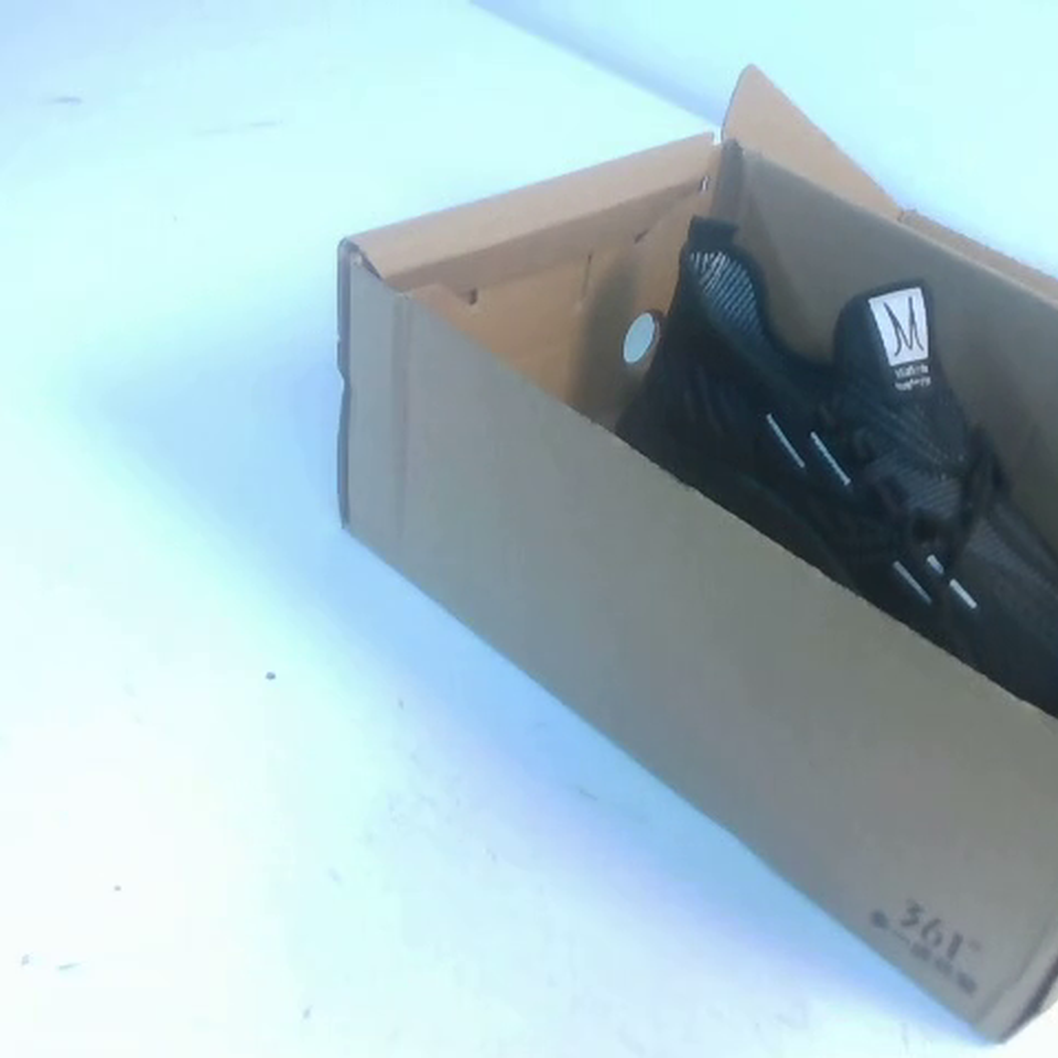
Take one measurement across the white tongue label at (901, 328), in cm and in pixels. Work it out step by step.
Real size ≈ 3.7 cm
Endpoints: (894, 291), (913, 386)
Apparent size = √((913 - 894)² + (386 - 291)²) = 97 px
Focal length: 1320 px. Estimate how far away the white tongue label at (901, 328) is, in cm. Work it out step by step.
Depth = focal length × real size / apparent size = 1320 × 3.7 / 97 = 50.4 cm
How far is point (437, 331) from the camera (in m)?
0.430
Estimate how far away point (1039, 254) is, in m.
0.842
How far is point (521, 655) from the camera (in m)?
0.483
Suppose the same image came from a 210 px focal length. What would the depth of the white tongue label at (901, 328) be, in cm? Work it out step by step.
Depth = focal length × real size / apparent size = 210 × 3.7 / 97 = 8.0 cm
